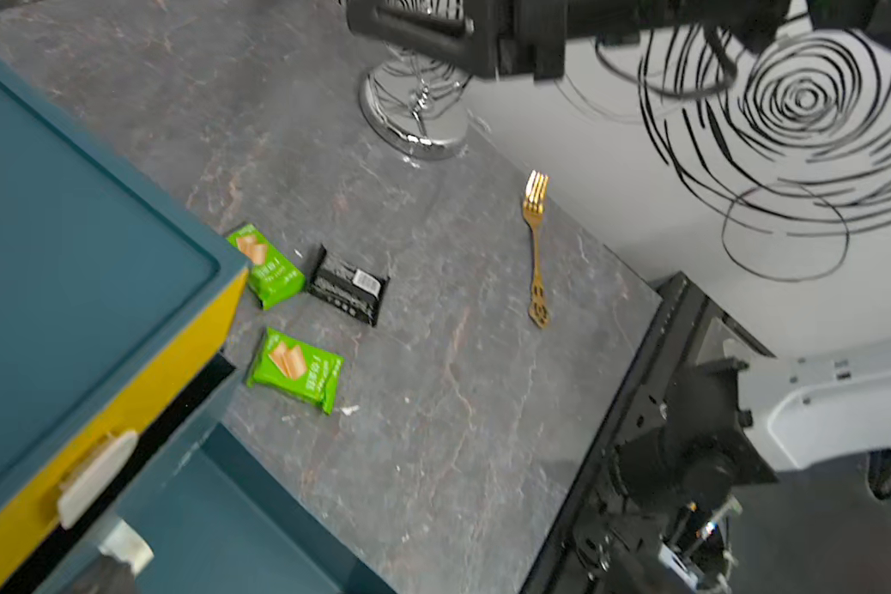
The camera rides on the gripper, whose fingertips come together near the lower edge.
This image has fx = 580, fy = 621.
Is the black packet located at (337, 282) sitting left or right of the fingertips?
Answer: Left.
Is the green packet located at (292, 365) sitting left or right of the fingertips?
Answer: Left.
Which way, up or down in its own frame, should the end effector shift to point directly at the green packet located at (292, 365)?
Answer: Down.
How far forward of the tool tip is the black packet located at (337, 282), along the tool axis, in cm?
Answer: Approx. 40.1 centimeters.
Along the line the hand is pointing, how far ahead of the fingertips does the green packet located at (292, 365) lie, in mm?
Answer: Approx. 320 millimeters.
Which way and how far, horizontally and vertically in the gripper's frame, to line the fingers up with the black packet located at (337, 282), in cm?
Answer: Left by 2.9 centimeters, down by 17.5 centimeters.
